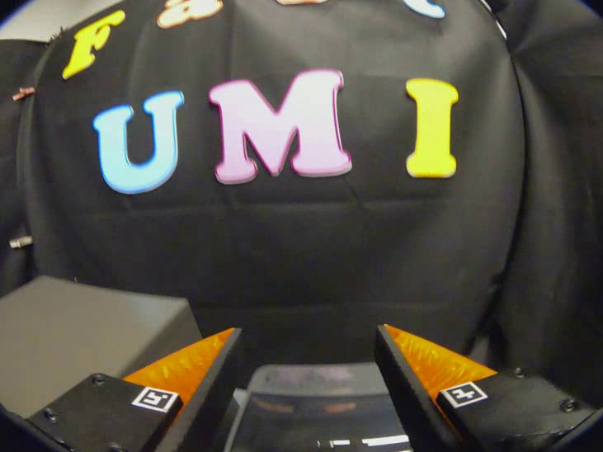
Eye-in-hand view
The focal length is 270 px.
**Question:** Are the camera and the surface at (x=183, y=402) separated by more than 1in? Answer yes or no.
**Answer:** Yes.

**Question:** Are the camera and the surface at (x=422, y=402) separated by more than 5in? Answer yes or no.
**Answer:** No.

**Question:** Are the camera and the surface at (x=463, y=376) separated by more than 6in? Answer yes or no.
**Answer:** No.

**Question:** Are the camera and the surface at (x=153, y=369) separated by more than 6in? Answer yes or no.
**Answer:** No.

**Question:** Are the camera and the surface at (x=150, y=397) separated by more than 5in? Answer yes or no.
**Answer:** No.

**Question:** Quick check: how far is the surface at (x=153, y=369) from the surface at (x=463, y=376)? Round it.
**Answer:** 13cm.

